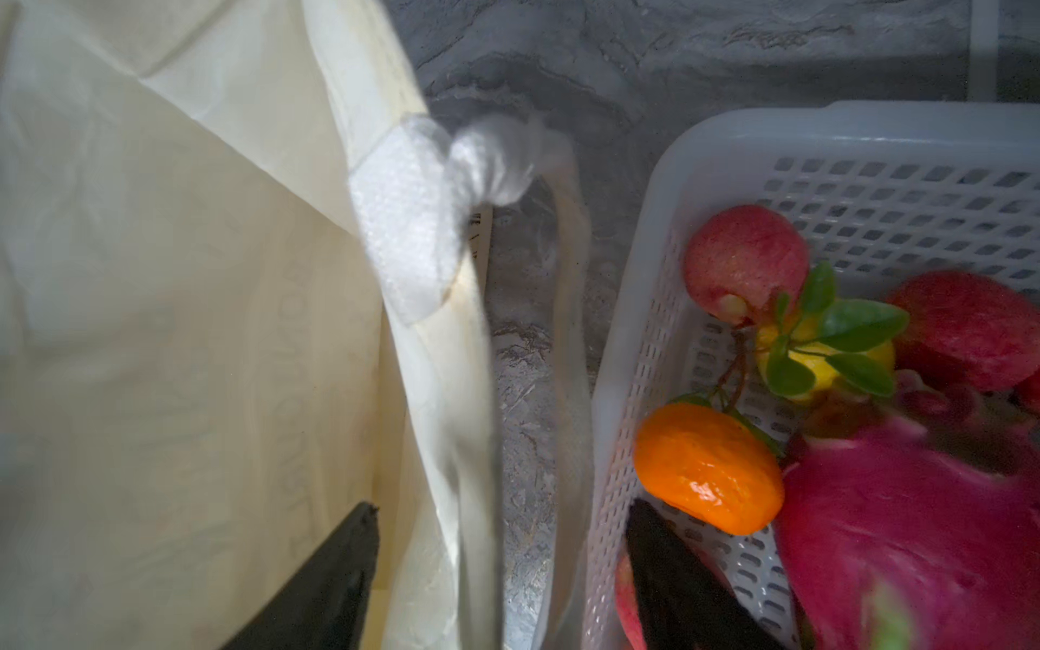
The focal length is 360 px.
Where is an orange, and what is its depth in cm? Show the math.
Pixel: (706, 466)
Opposite edges: (687, 513), (733, 419)
Apparent size = √((733 - 687)² + (513 - 419)²) = 105 px
Real size ≈ 4.5 cm
Distance from the camera = focal length × real size / apparent size = 360 × 4.5 / 105 = 15.4 cm
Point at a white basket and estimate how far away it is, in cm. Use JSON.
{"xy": [904, 186], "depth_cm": 15.4}
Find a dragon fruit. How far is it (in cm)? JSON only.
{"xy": [908, 518], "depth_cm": 13.0}
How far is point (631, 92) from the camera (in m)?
0.289
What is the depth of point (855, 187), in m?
0.163
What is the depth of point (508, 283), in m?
0.305
